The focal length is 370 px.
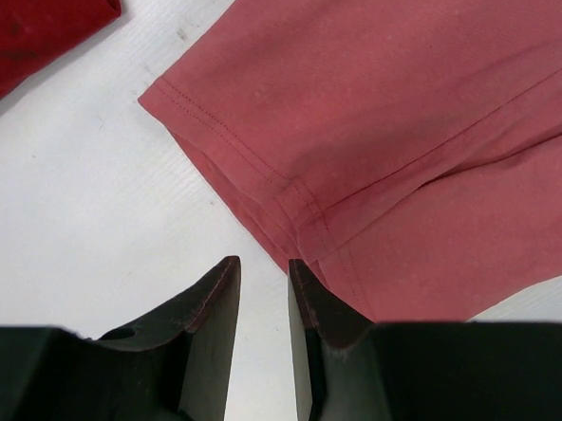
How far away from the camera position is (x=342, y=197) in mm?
222

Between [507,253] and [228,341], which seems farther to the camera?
[507,253]

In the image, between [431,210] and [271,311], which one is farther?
[271,311]

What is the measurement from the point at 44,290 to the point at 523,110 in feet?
1.13

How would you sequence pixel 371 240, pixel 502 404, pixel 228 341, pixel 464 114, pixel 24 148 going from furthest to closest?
1. pixel 24 148
2. pixel 371 240
3. pixel 464 114
4. pixel 228 341
5. pixel 502 404

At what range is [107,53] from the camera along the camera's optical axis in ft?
0.75

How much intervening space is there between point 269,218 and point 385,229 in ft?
0.24

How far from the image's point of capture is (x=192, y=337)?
0.07 m

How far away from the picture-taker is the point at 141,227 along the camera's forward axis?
0.838 feet

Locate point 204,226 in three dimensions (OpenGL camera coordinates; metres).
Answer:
(-0.051, -0.011, -0.249)

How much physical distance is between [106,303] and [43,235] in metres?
0.07

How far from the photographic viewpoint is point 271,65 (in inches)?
8.23

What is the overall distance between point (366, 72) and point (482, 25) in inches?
2.40

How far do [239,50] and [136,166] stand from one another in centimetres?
10.1

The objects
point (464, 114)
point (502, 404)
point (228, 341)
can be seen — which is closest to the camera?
point (502, 404)

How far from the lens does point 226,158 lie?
0.23 m

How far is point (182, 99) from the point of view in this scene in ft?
0.72

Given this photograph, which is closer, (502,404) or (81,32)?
(502,404)

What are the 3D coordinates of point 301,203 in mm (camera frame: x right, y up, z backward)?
(12, 4, -224)

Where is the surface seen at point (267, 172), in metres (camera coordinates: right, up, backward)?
(-0.008, 0.023, -0.221)

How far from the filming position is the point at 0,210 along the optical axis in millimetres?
268

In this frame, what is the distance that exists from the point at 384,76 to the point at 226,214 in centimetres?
12.6

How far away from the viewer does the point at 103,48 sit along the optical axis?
0.747ft
